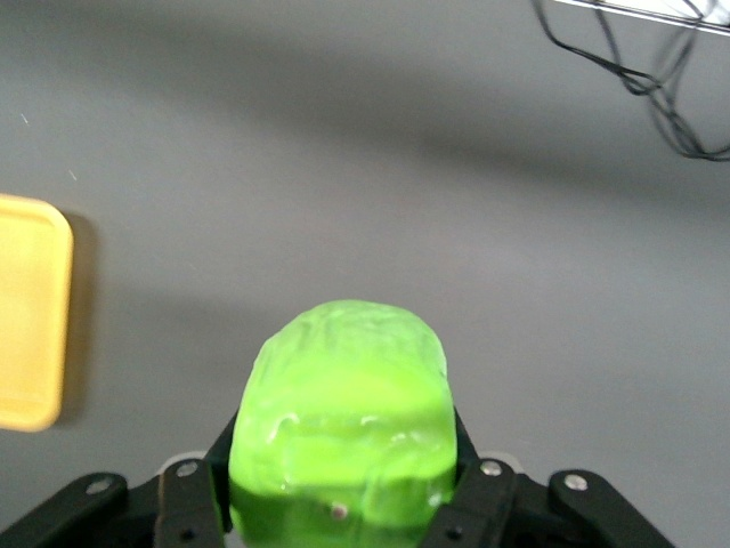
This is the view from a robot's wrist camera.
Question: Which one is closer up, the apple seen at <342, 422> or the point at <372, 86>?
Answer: The apple seen at <342, 422>

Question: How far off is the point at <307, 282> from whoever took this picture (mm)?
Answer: 521 millimetres

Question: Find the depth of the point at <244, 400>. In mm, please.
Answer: 125 millimetres

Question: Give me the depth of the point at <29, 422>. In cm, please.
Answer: 51.9 centimetres

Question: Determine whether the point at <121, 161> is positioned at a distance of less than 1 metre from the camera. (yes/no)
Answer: Yes

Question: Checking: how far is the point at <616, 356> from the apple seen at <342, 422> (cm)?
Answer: 52.5 centimetres

